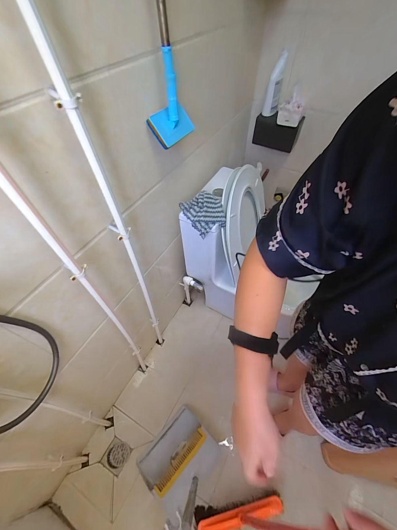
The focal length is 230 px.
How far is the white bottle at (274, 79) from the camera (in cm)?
95.5
